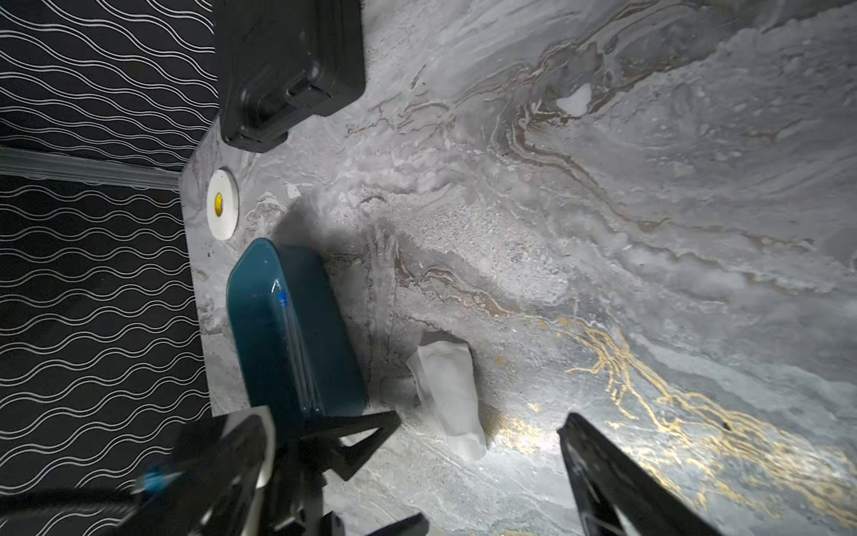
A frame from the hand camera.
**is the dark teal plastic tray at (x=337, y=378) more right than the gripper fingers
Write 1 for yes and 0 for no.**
0

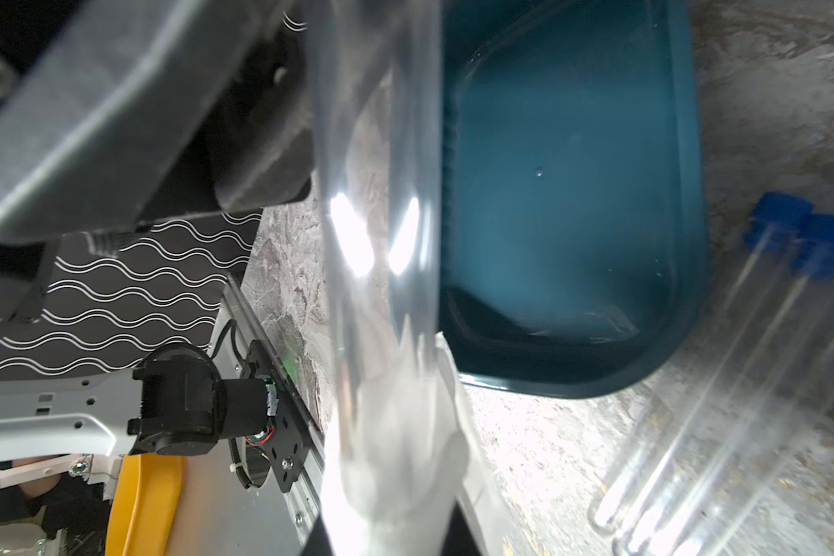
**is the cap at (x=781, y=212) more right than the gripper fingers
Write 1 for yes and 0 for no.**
1

